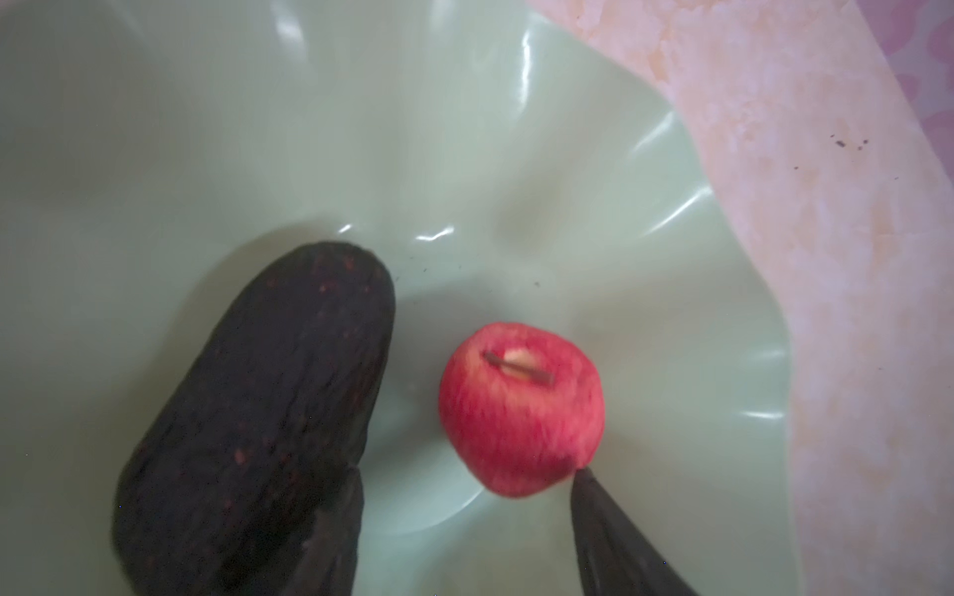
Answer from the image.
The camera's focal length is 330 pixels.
the red apple at (520, 408) ahead of fingertips along the tool axis: 1 cm
tool-frame up/down offset to the avocado at (269, 403): up: 3 cm
TCP centering move for the red apple at (520, 408): right: 2 cm, up: 2 cm
the avocado at (269, 403) depth value: 8 cm
fingertip-to-avocado at (269, 403) lateral offset: left: 5 cm
